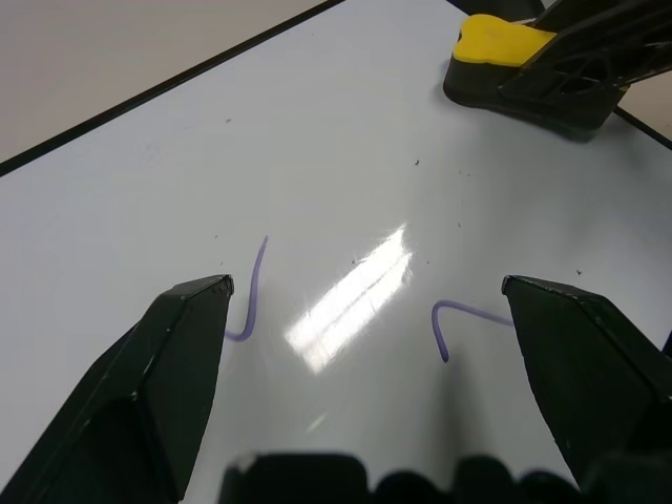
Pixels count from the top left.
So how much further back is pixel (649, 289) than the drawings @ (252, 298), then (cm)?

Approximately 2.1 centimeters.

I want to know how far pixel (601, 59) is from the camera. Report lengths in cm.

Approximately 13.4 centimeters.

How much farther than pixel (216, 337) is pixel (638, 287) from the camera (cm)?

Approximately 5.4 centimeters.

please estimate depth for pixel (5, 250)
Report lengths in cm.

Approximately 12.1 centimeters.

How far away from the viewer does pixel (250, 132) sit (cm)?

Approximately 15.6 centimeters.

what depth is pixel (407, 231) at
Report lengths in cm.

Approximately 14.5 centimeters.

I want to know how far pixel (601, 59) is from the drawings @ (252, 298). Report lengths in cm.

Approximately 13.7 centimeters.

